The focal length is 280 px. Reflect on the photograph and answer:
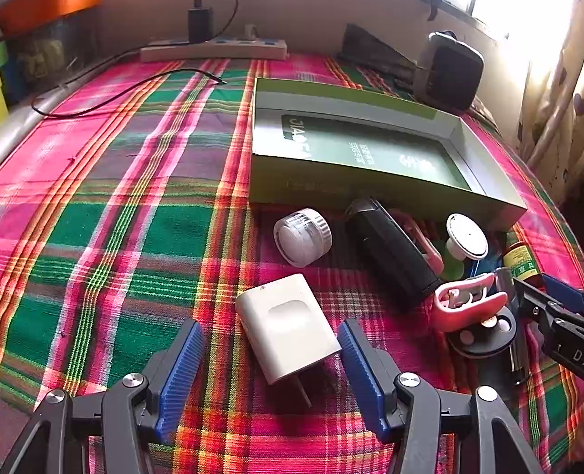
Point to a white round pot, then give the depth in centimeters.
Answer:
[303,237], 13.5 centimeters

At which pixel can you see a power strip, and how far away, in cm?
[214,49], 38.4 cm

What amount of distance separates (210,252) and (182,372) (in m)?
0.076

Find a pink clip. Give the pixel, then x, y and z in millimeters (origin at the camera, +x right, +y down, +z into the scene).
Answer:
(469,302), at (98, 34, 128)

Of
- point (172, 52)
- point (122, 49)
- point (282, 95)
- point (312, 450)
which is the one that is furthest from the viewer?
point (122, 49)

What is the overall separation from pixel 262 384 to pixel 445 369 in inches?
3.87

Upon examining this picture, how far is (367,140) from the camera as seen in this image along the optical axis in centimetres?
24.9

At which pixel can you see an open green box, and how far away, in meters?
(360, 180), 0.161 meters

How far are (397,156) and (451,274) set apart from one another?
0.419 ft

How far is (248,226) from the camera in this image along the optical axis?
0.163m

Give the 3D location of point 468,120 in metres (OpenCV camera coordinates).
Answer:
(0.337, -0.222, 0.420)

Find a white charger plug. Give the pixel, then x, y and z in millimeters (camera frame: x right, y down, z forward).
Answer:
[287, 330], at (-2, 37, 107)

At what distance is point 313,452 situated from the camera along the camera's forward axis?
91mm

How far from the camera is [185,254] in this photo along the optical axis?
14.4 cm

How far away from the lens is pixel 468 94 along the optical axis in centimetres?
36.1

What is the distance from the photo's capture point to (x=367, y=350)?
0.292ft

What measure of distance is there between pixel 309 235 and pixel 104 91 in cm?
35.6

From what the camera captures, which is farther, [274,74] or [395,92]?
[395,92]

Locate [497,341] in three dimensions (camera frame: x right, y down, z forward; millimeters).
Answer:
(113, 54, 114)

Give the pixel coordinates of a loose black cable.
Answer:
(123, 94)

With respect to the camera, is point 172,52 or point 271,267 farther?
point 172,52

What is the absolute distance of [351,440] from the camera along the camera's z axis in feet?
0.316

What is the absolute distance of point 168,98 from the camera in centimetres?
26.5
